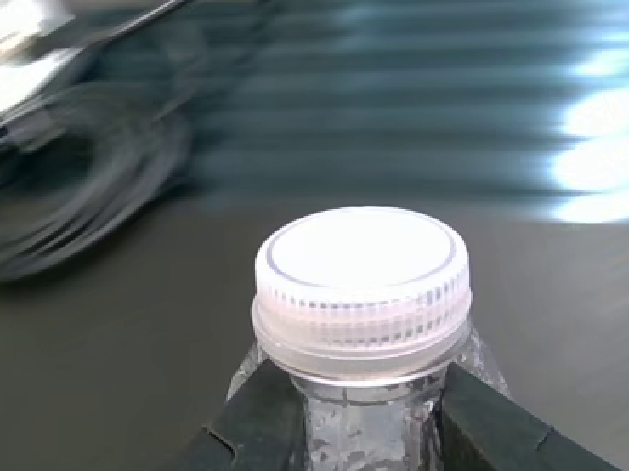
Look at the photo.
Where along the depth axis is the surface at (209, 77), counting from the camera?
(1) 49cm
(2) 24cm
1

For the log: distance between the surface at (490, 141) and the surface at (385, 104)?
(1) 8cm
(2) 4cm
1

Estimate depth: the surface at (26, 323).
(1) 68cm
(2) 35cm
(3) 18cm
2

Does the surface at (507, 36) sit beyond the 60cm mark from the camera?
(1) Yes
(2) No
2

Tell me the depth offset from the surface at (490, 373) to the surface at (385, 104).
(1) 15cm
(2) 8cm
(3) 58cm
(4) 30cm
1

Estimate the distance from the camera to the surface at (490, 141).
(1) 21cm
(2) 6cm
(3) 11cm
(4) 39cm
4

